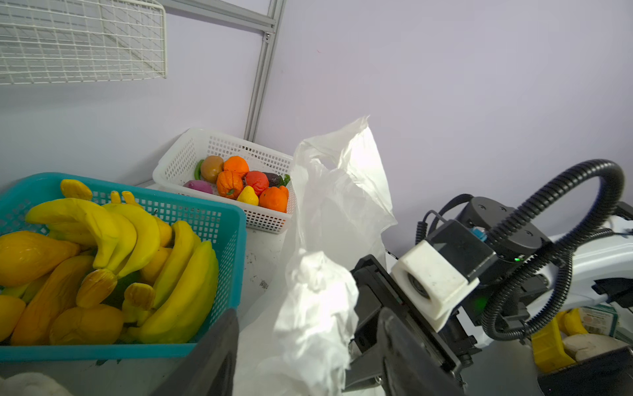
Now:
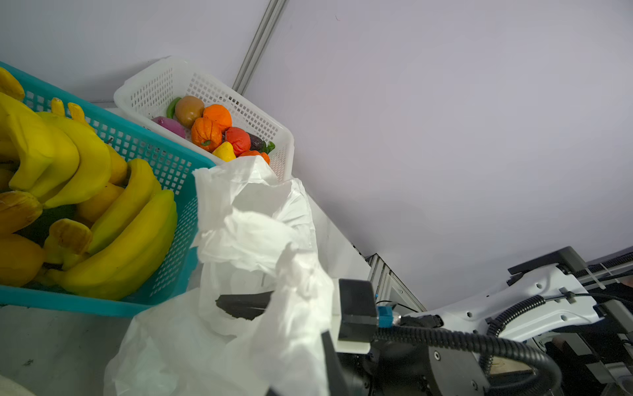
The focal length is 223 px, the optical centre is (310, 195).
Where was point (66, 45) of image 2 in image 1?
[113, 147]
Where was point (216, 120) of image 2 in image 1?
[235, 170]
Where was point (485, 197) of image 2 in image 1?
[510, 169]
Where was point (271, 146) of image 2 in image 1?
[287, 178]
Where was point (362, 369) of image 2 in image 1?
moved
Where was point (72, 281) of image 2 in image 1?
[146, 334]
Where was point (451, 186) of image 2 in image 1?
[470, 167]
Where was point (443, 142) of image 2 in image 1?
[448, 128]
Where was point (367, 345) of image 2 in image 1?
moved
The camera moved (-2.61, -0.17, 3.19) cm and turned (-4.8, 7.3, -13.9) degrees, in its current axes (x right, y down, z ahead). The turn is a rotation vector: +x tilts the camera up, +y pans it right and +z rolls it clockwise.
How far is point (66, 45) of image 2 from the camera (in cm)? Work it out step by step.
Match in image 1: (113, 147)
Lens distortion: small, but non-square pixels can throw off triangulation
Depth ≈ 37.8 cm
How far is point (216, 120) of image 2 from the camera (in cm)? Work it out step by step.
Match in image 1: (235, 170)
Lens distortion: small
With the camera's turn undone = (235, 170) rotated by (4.8, -7.3, 13.9) degrees = (212, 127)
Shift in y = 127 - 120 = 7 px, too small to triangulate
Depth ≈ 54.9 cm
